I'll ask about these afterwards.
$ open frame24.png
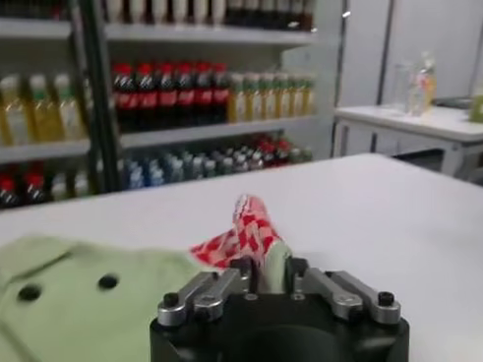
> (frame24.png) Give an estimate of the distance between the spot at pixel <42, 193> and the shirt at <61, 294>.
0.96 meters
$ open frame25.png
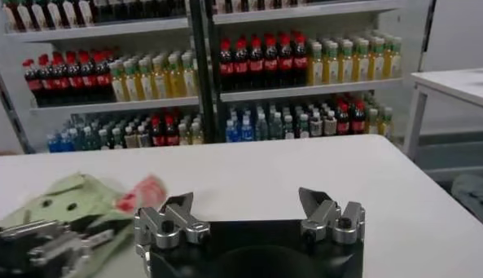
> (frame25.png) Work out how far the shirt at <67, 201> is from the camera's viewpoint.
0.42 meters
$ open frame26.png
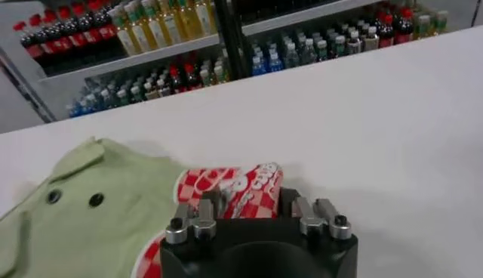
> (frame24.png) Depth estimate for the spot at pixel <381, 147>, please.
2.58 meters
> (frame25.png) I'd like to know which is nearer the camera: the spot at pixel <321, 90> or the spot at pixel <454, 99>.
The spot at pixel <454, 99>
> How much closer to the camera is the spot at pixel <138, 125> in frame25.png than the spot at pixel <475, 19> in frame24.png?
1.33 meters
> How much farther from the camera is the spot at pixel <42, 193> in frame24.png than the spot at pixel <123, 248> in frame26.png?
0.84 meters
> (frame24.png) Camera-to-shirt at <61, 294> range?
0.26 meters
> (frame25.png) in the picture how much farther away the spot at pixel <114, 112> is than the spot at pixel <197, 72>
0.40 meters
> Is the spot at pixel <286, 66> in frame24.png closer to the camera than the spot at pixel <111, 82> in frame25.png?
No
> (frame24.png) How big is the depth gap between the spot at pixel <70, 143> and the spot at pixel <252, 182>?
0.52 meters
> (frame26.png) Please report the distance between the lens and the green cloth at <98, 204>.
0.28 meters
